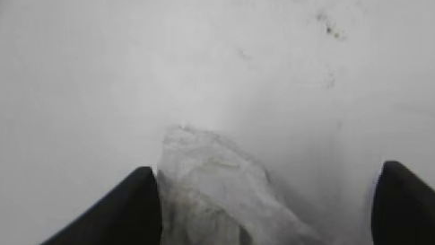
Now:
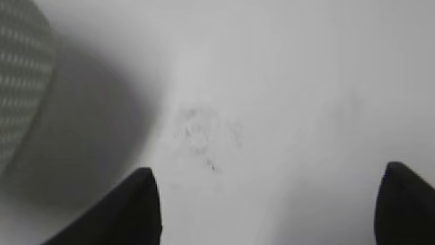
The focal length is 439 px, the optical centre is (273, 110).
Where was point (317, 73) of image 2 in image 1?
out of view
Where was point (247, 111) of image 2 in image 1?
out of view
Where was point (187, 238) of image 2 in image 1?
[251, 118]
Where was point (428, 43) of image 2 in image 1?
out of view
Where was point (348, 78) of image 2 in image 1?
out of view
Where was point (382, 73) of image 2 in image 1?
out of view
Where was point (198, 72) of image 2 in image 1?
out of view
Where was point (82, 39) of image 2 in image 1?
out of view
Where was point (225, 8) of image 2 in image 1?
out of view
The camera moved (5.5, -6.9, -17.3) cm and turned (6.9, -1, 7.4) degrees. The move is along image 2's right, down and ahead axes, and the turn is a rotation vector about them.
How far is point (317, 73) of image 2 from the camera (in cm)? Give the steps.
In image 1: out of view, so can't triangulate
Depth ≈ 31.7 cm
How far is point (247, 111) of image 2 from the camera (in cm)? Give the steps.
In image 1: out of view, so can't triangulate
Depth ≈ 31.1 cm
